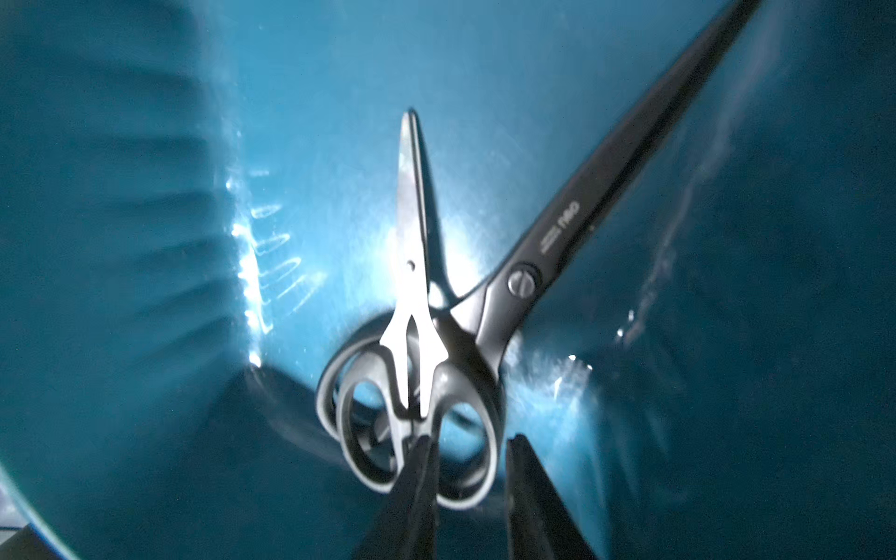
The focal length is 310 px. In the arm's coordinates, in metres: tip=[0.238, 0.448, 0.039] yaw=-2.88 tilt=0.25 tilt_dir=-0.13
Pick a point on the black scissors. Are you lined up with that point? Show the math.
Black scissors: at (455, 348)
Where the gripper would land: (467, 408)
Offset right in the image ≈ -0.004 m
Offset up in the image ≈ 0.025 m
Image right, in the arm's axes = (cos(yaw), sin(yaw)) = (cos(-2.88), sin(-2.88)) = (-0.966, -0.259)
Image up, in the arm's axes = (-sin(yaw), cos(yaw)) = (0.259, -0.966)
Move = offset right × image right + offset up × image up = -0.004 × (-0.966, -0.259) + 0.025 × (0.259, -0.966) = (0.010, -0.023) m
New position = tip + move = (0.238, 0.448) + (0.010, -0.023) = (0.248, 0.425) m
Length of the move = √(0.010² + (-0.023)²) = 0.025 m
Lined up (within 0.02 m)? 0.025 ≥ 0.02, so no
